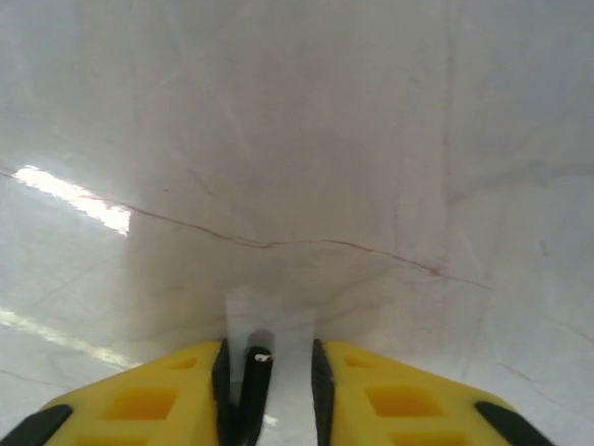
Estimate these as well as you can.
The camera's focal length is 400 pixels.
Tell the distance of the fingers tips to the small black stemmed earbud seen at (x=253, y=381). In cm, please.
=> 0.6 centimetres
